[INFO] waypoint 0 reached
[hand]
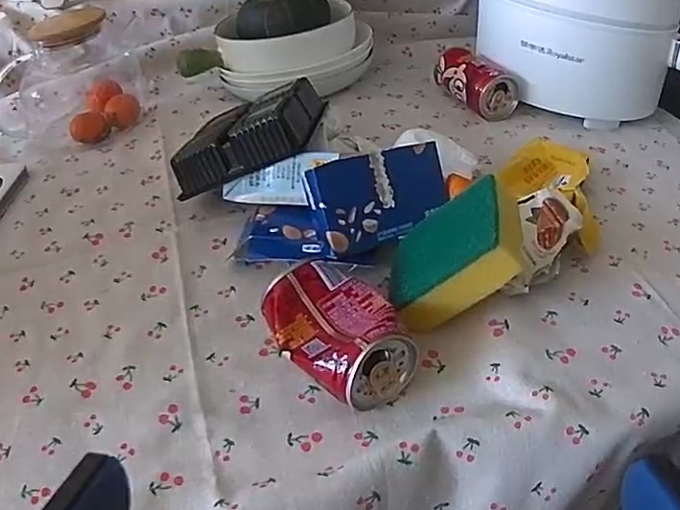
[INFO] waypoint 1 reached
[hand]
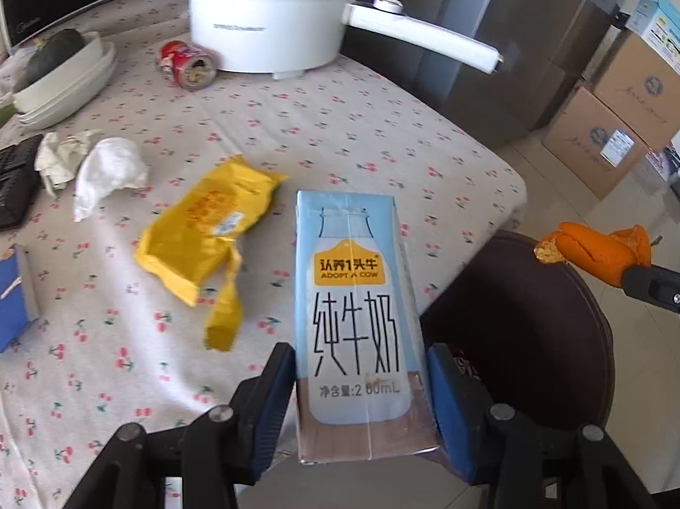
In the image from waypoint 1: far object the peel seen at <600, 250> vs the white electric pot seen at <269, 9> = The white electric pot
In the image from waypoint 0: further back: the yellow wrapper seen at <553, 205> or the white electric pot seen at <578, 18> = The white electric pot
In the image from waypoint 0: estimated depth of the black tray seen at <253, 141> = 401 millimeters
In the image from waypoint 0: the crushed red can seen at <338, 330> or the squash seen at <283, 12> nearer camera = The crushed red can
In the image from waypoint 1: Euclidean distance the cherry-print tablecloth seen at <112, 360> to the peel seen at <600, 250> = 308 millimeters
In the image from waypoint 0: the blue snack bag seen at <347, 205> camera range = 360 millimeters
